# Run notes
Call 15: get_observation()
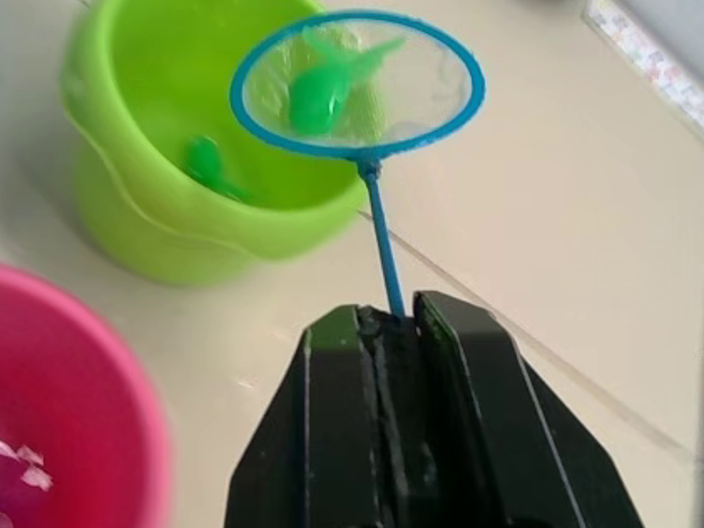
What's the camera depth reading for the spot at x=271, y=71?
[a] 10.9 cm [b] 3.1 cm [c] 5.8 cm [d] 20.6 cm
[d] 20.6 cm
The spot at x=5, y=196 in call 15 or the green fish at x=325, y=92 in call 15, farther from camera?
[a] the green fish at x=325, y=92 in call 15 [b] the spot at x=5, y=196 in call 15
[b] the spot at x=5, y=196 in call 15
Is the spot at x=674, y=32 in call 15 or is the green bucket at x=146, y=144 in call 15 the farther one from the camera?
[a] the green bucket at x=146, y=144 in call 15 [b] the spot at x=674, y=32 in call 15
[b] the spot at x=674, y=32 in call 15
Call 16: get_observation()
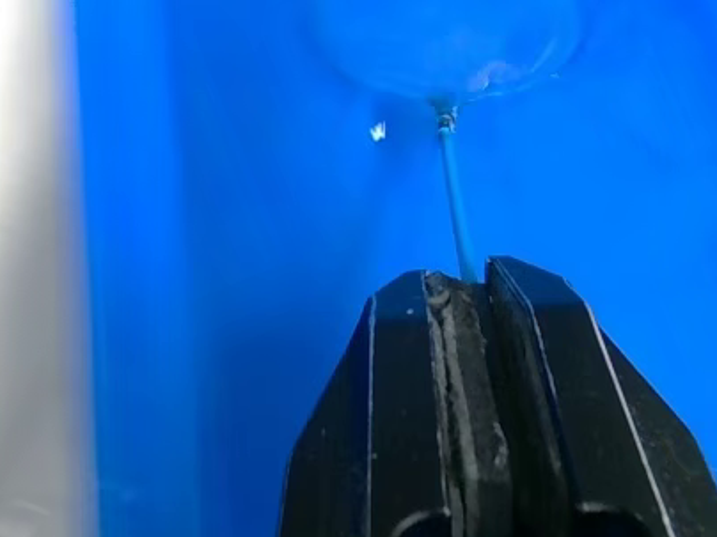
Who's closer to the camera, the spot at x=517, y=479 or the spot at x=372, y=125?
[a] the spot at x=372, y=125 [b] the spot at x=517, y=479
[b] the spot at x=517, y=479
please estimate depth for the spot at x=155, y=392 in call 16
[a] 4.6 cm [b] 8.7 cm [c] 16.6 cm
[b] 8.7 cm
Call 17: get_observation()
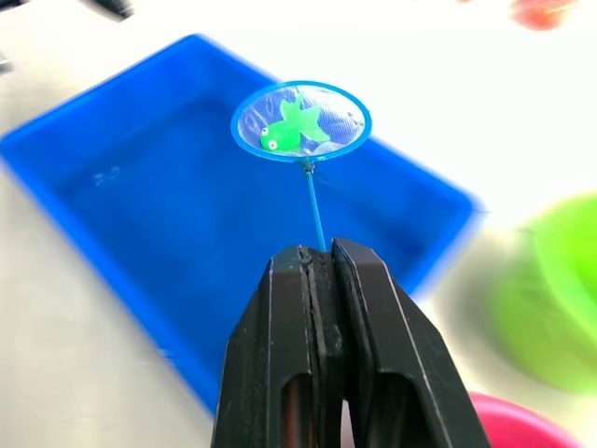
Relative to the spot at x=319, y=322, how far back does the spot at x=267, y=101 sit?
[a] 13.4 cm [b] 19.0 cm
[a] 13.4 cm
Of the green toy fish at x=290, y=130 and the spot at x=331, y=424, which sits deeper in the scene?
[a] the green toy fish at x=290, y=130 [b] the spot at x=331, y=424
[a] the green toy fish at x=290, y=130
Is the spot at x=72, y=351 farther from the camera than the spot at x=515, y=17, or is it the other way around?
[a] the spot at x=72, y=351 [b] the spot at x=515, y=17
[b] the spot at x=515, y=17
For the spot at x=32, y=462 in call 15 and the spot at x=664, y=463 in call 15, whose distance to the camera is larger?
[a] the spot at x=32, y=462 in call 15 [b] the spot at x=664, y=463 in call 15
[b] the spot at x=664, y=463 in call 15
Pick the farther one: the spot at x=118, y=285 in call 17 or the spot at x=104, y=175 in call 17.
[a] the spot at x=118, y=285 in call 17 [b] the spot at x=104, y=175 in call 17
[b] the spot at x=104, y=175 in call 17
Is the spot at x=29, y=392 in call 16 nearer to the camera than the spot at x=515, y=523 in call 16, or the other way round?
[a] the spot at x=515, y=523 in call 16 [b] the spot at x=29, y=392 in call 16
[a] the spot at x=515, y=523 in call 16
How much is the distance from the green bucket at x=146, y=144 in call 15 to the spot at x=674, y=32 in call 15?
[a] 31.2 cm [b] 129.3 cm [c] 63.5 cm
[c] 63.5 cm
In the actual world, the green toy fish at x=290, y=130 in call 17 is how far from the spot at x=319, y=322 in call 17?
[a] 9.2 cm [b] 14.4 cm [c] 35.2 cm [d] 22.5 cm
[b] 14.4 cm
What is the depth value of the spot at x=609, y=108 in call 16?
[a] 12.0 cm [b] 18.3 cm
[b] 18.3 cm
